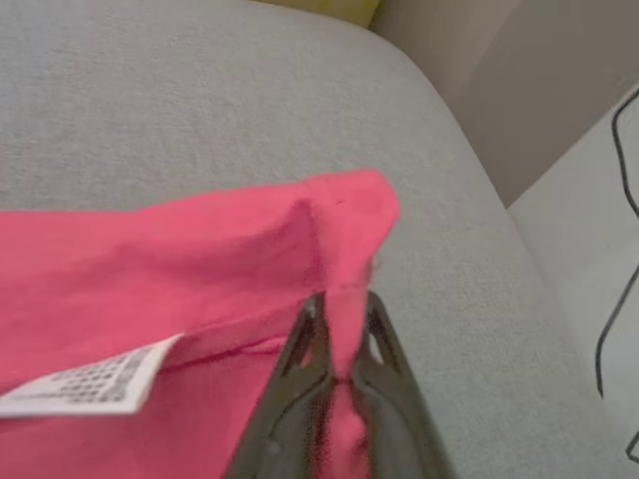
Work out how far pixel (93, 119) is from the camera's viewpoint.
Depth: 26.8 cm.
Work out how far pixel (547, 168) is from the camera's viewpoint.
Depth: 60.8 cm.
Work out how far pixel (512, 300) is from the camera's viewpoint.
Depth: 28.8 cm.
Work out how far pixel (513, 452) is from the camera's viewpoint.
Depth: 23.4 cm.
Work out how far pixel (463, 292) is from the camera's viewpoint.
Depth: 27.7 cm.
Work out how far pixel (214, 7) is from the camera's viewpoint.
Depth: 37.8 cm.
